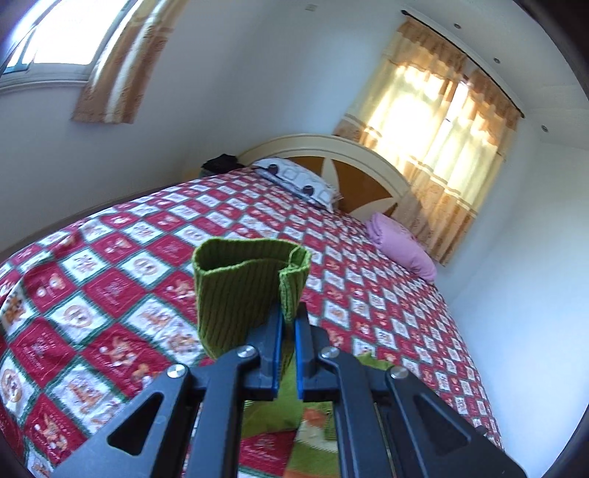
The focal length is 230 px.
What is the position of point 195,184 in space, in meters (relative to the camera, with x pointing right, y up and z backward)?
(-0.405, 0.296, -0.910)

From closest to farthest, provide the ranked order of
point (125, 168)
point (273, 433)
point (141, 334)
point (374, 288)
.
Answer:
point (273, 433) < point (141, 334) < point (374, 288) < point (125, 168)

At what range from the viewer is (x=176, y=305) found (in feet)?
1.208

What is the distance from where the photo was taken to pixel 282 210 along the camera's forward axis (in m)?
1.087

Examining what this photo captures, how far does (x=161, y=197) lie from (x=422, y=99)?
77.94 inches

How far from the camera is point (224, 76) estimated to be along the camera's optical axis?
1.430 meters

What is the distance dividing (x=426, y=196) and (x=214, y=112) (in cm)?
196.2

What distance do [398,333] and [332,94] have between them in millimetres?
1747

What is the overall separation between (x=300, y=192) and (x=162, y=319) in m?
1.225

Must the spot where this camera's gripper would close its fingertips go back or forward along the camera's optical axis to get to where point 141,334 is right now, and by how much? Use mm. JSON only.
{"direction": "forward", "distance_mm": 151}

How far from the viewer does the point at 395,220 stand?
169.9cm

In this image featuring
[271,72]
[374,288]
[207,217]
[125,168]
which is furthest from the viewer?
[271,72]

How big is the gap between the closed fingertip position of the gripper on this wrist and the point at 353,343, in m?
0.454

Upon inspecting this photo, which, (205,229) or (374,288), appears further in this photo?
(374,288)

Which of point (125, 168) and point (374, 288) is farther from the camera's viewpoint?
point (125, 168)

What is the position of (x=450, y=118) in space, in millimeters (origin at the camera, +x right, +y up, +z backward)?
(1370, 1122, -1276)

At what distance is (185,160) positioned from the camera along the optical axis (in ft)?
5.668

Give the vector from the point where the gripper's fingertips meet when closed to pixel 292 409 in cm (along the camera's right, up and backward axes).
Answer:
(0.8, -20.9, -15.6)

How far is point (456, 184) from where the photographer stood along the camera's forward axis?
4.768 ft

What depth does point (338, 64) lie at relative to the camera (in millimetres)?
1356

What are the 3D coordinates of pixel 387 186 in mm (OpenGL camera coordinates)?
(800, 515, -1626)

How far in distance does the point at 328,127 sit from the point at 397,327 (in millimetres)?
1547

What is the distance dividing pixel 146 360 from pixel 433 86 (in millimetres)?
2325

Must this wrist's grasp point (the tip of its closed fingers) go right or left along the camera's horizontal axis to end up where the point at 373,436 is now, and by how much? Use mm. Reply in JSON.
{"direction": "right", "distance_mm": 21}

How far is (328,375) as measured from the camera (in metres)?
0.067

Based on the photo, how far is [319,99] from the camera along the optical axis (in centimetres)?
150.7

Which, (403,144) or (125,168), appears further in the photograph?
(403,144)
